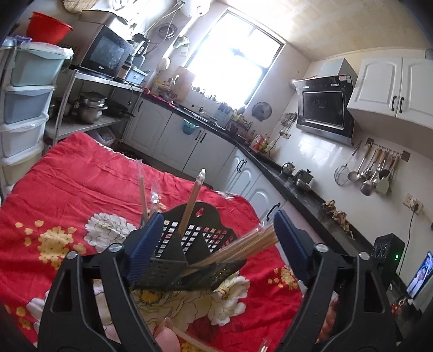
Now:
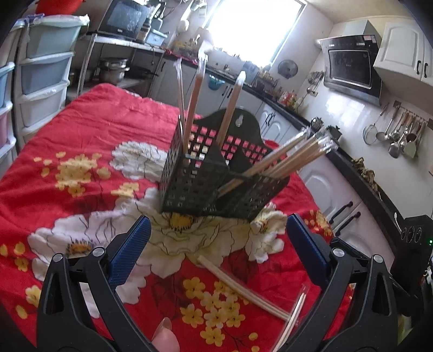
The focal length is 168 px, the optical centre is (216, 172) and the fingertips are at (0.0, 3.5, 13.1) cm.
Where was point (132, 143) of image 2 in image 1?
[103, 215]
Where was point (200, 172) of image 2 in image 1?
[162, 266]
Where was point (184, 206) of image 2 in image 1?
[152, 284]
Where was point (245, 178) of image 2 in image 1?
[203, 267]
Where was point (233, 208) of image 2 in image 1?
[196, 283]
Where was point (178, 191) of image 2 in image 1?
[145, 276]
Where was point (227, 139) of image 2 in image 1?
[189, 227]
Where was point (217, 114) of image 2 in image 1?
[178, 208]
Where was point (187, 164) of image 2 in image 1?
[151, 262]
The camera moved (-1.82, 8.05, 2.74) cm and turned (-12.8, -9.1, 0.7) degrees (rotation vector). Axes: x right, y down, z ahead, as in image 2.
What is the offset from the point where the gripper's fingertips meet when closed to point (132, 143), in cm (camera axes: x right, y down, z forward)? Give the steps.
Same point in image 1: (103, 215)
Lens distortion: too large to triangulate
Estimated depth ≈ 30.2 cm
Right of the camera ≈ -16.8 cm
Down from the camera ≈ -5.9 cm
Offset = (right, down, depth) - fingertips = (-16.8, -5.9, 30.2) - (0.0, 3.5, 13.1) = (-16.8, -9.4, 17.1) cm
If I closed now, would that point be between the fingertips? no
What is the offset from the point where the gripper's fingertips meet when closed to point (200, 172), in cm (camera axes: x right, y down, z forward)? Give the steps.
Same point in image 1: (162, 266)
Lens distortion: too large to triangulate
Estimated depth ≈ 19.2 cm
Right of the camera = (x - centre x) × depth / focal length = (200 - 216) × 19.2 / 168 = -1.8 cm
Down from the camera = (y - centre y) × depth / focal length = (172 - 172) × 19.2 / 168 = 0.0 cm
Offset = (right, down, depth) - fingertips = (-1.8, 0.0, 19.2) - (0.0, 3.5, 13.1) = (-1.8, -3.5, 6.1) cm
If I closed now, would that point be between the fingertips? no
